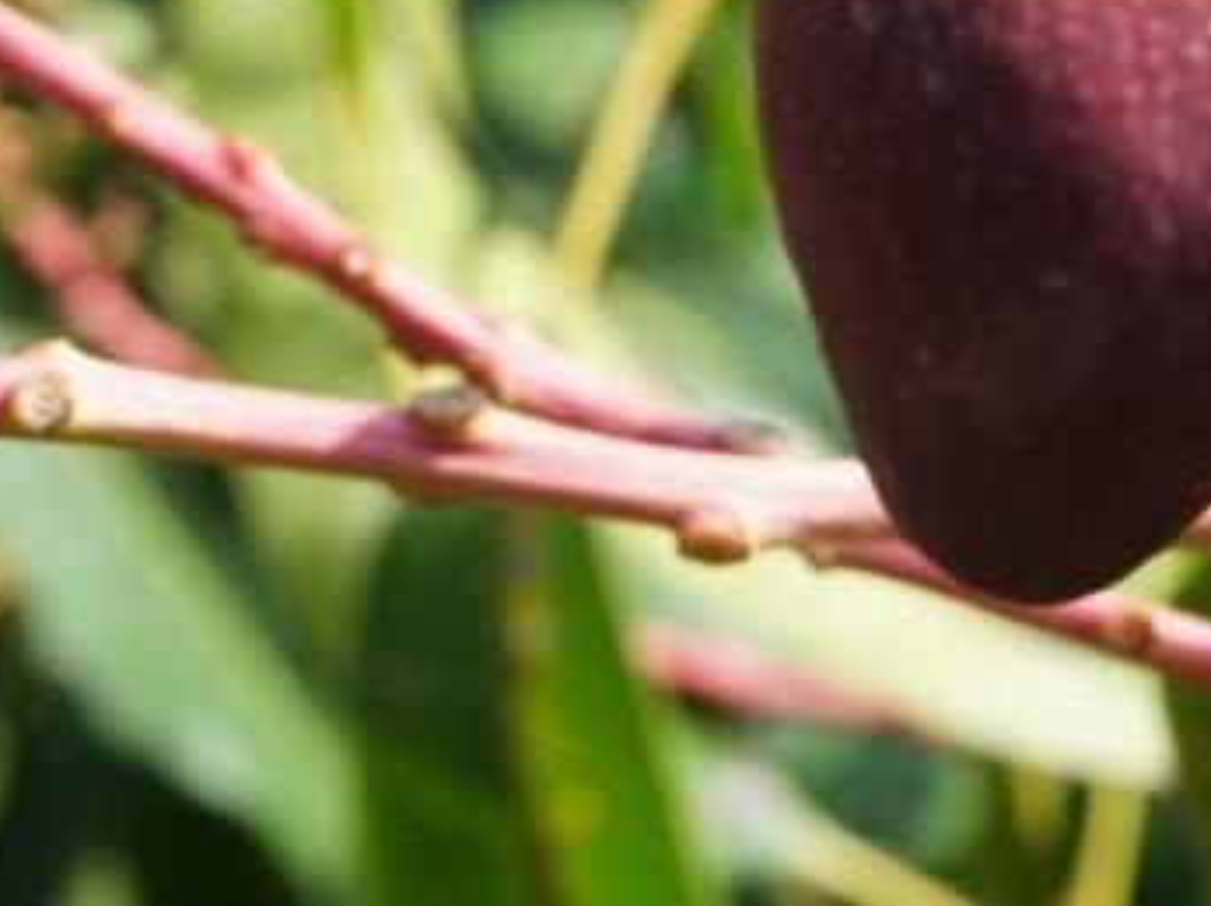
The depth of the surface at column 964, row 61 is 33 centimetres.
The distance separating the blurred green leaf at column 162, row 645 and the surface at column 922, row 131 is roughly 28 centimetres.
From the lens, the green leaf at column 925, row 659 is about 54 centimetres away.
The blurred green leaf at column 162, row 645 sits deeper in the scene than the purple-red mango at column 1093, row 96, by 26 centimetres.
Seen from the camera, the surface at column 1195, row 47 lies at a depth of 33 centimetres.
